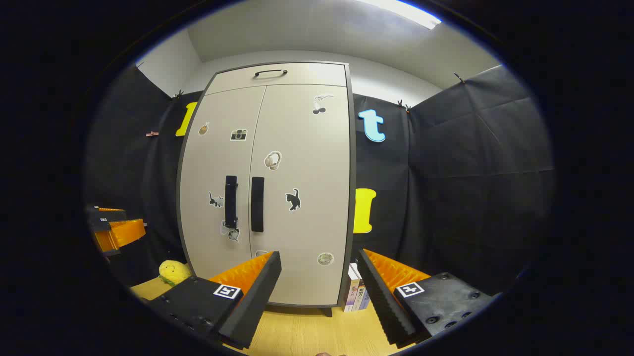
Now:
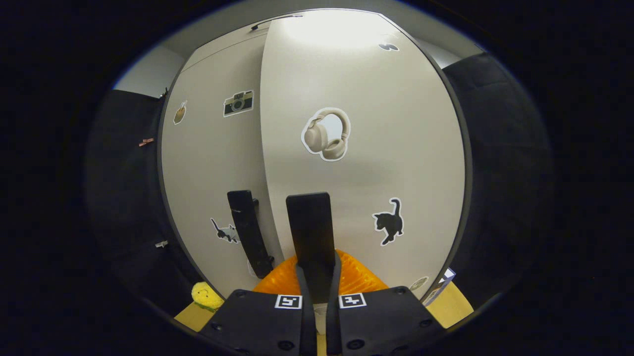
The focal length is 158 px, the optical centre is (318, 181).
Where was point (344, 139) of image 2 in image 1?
[278, 163]
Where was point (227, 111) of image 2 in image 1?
[232, 138]
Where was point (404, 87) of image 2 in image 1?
[310, 141]
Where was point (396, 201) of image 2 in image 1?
[296, 190]
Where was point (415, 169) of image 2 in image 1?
[305, 177]
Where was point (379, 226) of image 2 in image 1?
[288, 200]
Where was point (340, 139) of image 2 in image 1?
[276, 163]
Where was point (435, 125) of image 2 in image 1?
[321, 159]
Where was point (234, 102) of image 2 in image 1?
[236, 133]
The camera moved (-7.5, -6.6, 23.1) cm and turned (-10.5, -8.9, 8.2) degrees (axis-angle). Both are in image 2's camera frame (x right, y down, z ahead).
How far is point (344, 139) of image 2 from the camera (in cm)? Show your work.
Same point in image 1: (278, 163)
Lens distortion: too large to triangulate
Depth by eye ≈ 13.0 cm
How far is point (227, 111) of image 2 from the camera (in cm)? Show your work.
Same point in image 1: (232, 138)
Lens distortion: too large to triangulate
Depth by eye ≈ 21.8 cm
